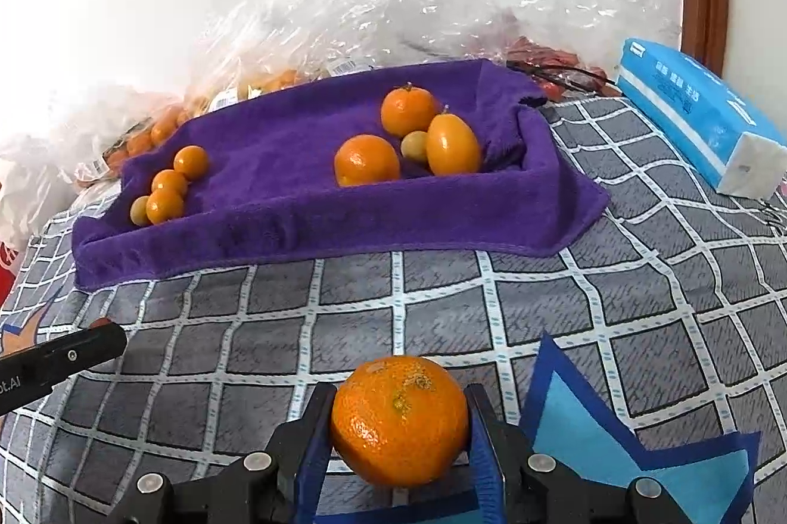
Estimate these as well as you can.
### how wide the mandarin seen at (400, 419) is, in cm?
3.9 cm

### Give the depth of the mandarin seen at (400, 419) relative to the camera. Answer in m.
0.093 m

